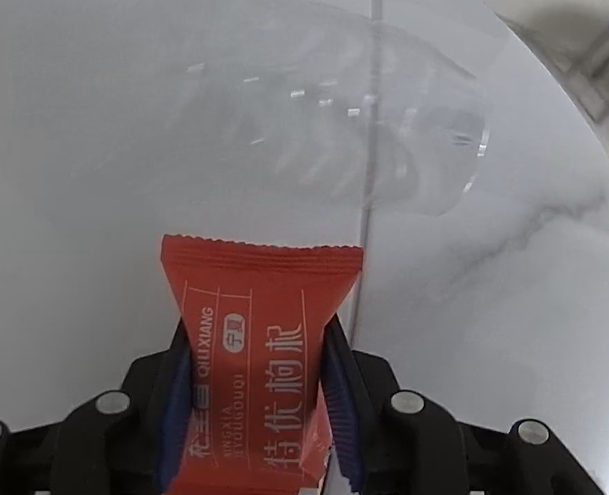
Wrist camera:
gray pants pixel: Gray pants not found.
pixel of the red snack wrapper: (255, 362)
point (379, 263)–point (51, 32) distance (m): 0.206
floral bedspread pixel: Not in view.
